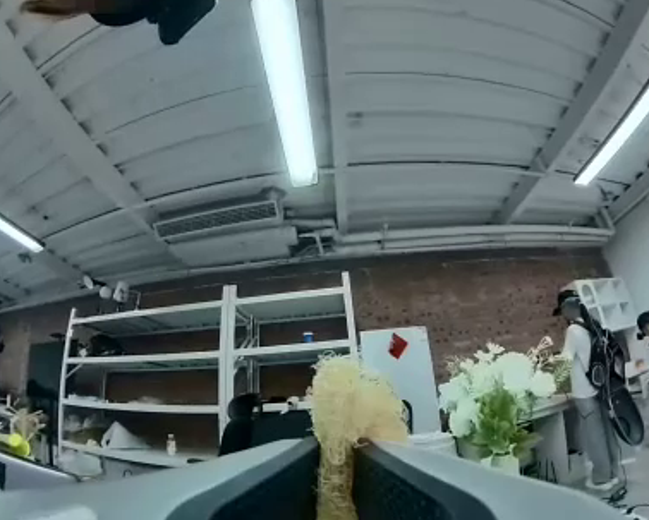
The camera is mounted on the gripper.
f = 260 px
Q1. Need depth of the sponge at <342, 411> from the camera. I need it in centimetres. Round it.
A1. 9 centimetres

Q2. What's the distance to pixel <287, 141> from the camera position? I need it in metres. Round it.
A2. 1.59 metres

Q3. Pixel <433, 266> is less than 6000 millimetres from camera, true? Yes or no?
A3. yes

